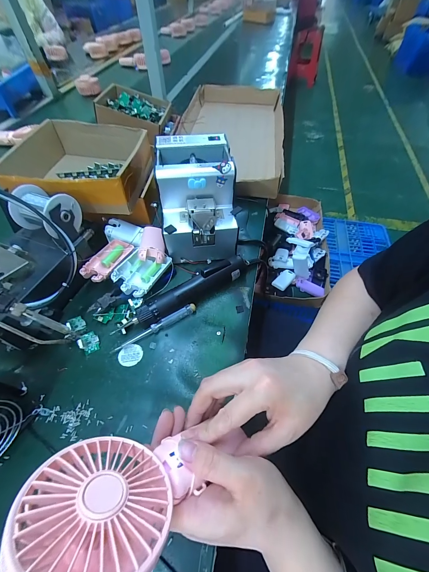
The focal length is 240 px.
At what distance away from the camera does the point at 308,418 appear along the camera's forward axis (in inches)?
8.36

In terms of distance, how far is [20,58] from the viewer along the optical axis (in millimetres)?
862

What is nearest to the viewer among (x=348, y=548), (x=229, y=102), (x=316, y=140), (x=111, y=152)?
(x=348, y=548)

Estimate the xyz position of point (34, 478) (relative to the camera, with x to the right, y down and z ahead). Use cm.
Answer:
(-10.8, 11.6, 14.3)

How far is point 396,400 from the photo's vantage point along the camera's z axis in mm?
187

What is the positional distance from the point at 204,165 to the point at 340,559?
46.6 cm

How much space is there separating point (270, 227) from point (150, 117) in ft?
1.74

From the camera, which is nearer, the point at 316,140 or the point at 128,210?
the point at 128,210

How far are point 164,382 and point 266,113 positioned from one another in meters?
0.92

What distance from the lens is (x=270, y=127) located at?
840 mm

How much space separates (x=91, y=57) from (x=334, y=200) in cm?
161.2

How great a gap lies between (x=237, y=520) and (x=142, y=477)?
7.6 cm

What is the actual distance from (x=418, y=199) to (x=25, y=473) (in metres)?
2.29

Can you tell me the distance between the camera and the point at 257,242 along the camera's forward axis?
47.5 centimetres

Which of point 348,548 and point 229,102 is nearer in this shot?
point 348,548

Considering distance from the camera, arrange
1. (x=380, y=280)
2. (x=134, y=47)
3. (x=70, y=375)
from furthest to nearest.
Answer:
(x=134, y=47), (x=70, y=375), (x=380, y=280)

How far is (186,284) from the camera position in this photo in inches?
15.21

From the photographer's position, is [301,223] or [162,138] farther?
[301,223]

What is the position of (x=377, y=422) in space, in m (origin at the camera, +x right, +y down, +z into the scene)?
(0.136, 0.114, 0.192)

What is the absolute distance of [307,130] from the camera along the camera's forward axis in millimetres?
2330

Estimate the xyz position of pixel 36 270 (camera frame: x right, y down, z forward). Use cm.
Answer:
(-25.6, -2.2, 35.0)

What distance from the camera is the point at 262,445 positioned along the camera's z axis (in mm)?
211

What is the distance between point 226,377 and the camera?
8.82 inches
